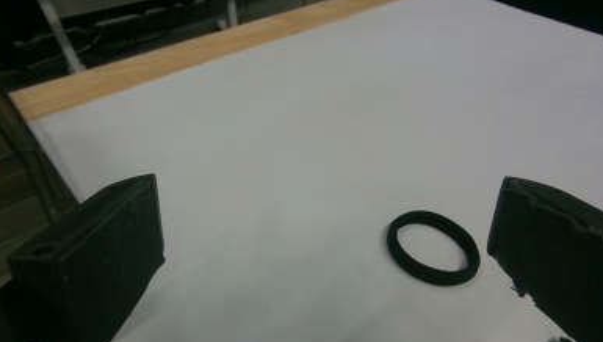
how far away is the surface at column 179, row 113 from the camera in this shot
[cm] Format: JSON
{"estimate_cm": 27.9}
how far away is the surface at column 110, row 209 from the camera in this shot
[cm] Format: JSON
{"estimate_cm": 6.9}
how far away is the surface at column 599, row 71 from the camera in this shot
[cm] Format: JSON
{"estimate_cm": 34.4}
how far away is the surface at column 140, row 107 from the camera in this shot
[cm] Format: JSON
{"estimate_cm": 28.3}
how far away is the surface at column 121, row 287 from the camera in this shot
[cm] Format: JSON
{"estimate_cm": 7.0}
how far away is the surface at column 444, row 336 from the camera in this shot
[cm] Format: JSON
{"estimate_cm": 16.3}
